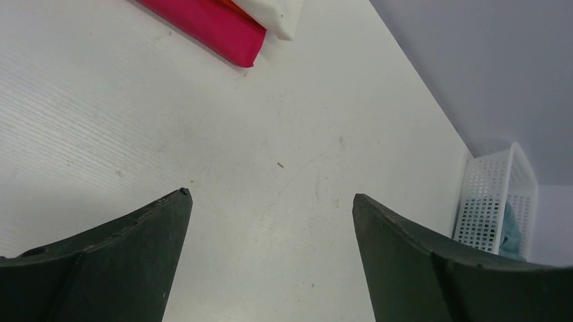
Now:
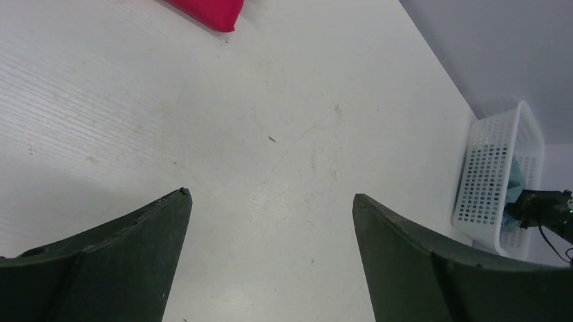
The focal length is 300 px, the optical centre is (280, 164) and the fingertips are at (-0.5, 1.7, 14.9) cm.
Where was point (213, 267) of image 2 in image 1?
[218, 283]
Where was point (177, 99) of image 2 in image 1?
[199, 123]
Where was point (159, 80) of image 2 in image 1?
[184, 106]
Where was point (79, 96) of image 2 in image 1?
[115, 116]
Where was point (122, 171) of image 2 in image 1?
[145, 185]
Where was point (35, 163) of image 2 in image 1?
[71, 173]
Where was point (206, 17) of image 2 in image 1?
[229, 54]
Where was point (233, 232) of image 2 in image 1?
[240, 251]
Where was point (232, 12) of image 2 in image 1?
[252, 50]
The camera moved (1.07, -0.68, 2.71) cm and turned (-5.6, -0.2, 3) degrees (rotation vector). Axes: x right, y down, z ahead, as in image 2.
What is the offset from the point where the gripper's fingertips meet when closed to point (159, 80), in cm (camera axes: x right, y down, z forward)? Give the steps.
Same point in image 1: (184, 106)
Lens distortion: small
With the camera's turn undone = (184, 106) rotated by (5.6, 0.2, -3) degrees = (179, 80)
Shift in x = 179 - 159 = 20 px
Pixels from centre = 179 - 280 = -101 px
Depth = (focal length · move right - pixels from centre · move ahead) / shift = (300 · 1.07 - (-101) · 2.71) / 20 = (321 - (-273.71)) / 20 = 594.71 / 20 = 29.7 cm
Right of the camera = (x - centre x) · depth / focal length = (159 - 280) · 29.7 / 300 = -12.0 cm
Down from the camera = (y - centre y) · depth / focal length = (80 - 164) · 29.7 / 300 = -8.3 cm
From the fingertips = (right, down, depth) - fingertips = (-12.0, -8.3, 29.7) - (-0.5, 1.7, 14.9) = (-11.5, -10.0, 14.8) cm
Is that point where the fingertips would close? no
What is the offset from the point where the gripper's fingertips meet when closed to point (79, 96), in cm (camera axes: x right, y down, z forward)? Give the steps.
Same point in image 1: (115, 116)
Lens distortion: small
With the camera's turn undone = (115, 116) rotated by (5.6, 0.2, -3) degrees = (110, 94)
Shift in x = 110 - 79 = 31 px
Pixels from centre = 110 - 280 = -170 px
Depth = (focal length · move right - pixels from centre · move ahead) / shift = (300 · 1.07 - (-170) · 2.71) / 31 = (321 - (-460.7)) / 31 = 781.7 / 31 = 25.2 cm
Right of the camera ≈ -17.1 cm
Down from the camera ≈ -5.8 cm
From the fingertips = (right, down, depth) - fingertips = (-17.1, -5.8, 25.2) - (-0.5, 1.7, 14.9) = (-16.6, -7.5, 10.3) cm
Is that point where the fingertips would close? no
